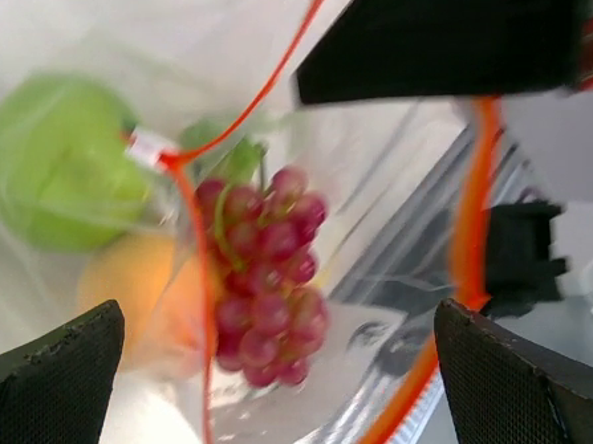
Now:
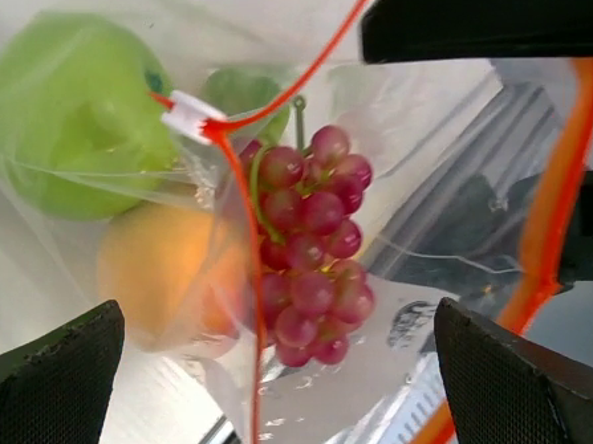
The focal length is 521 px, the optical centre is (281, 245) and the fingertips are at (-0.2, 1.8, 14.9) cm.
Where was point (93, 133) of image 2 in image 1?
[74, 171]
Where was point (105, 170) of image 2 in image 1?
[83, 201]
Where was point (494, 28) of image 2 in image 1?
[397, 77]
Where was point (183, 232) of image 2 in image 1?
[152, 260]
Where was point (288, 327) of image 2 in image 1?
[251, 347]
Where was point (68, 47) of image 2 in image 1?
[54, 98]
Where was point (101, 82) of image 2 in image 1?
[82, 128]
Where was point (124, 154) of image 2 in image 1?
[100, 188]
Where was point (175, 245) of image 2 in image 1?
[146, 272]
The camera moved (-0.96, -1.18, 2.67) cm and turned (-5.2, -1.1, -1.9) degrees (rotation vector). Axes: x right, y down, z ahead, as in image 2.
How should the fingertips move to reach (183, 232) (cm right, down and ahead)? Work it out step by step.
Same point in image 1: (152, 260)
Lens distortion: small
Without the rotation = (152, 260) rotated by (5.2, 1.1, 1.9) degrees = (163, 209)
Shift in y = 209 - 232 = -23 px
Pixels from centre = 209 - 245 = -36 px
Depth = (focal length * move down - pixels from centre * move ahead) / shift = (521 * (-1.18) - (-36) * 2.67) / (-23) = (-614.78 - (-96.12)) / (-23) = -518.66 / (-23) = 22.6 cm
Right of the camera = (x - centre x) * depth / focal length = (183 - 281) * 22.6 / 521 = -4.3 cm
Down from the camera = (y - centre y) * depth / focal length = (232 - 245) * 22.6 / 521 = -0.6 cm
From the fingertips = (right, down, depth) - fingertips = (-4.3, -0.6, 22.6) - (-0.2, 1.8, 14.9) = (-4.1, -2.4, 7.7) cm
If I closed now, would that point be between the fingertips? no
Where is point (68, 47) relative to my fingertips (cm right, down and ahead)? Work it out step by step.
Same point in image 1: (54, 98)
Lens distortion: small
Without the rotation = (54, 98) rotated by (5.2, 1.1, 1.9) degrees = (65, 39)
Shift in y = 39 - 47 = -8 px, too small to triangulate
Depth by eye: about 19.6 cm
Right of the camera = (x - centre x) * depth / focal length = (68 - 281) * 19.6 / 521 = -8.0 cm
Down from the camera = (y - centre y) * depth / focal length = (47 - 245) * 19.6 / 521 = -7.4 cm
From the fingertips = (right, down, depth) - fingertips = (-8.0, -7.4, 19.6) - (-0.2, 1.8, 14.9) = (-7.8, -9.2, 4.7) cm
If I closed now, would that point be between the fingertips? no
